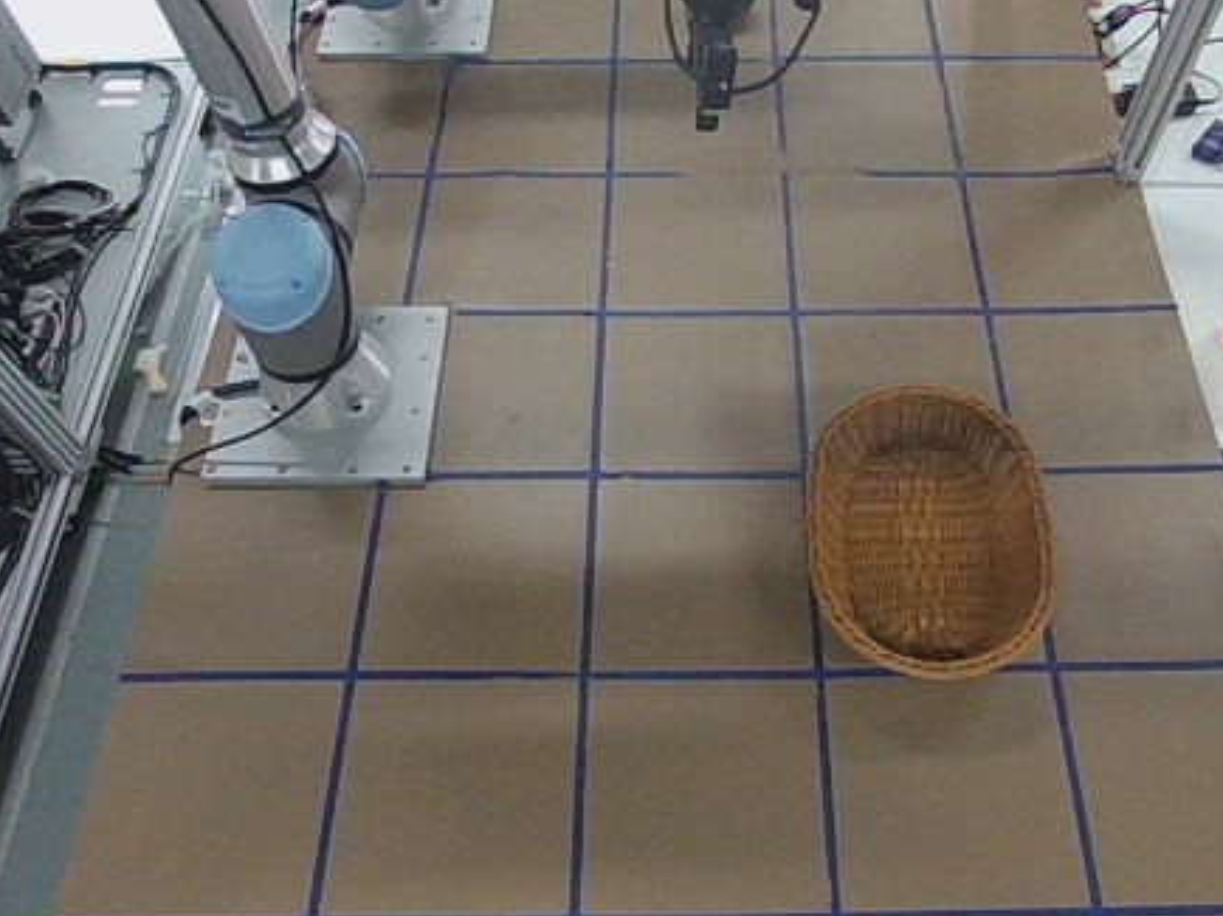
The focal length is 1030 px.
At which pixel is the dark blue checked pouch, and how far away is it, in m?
(1221, 139), 1.524 m
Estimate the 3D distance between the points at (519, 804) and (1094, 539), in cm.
67.4
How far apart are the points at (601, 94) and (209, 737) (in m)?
1.022
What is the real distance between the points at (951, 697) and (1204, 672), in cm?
26.4
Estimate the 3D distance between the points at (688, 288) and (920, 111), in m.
0.467
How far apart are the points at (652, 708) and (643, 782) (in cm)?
7.6
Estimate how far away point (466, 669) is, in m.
1.067
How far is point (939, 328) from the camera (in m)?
1.287
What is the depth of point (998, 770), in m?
1.012
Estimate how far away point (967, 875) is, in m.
0.963
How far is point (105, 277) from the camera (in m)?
2.199
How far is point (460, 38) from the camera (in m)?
1.550
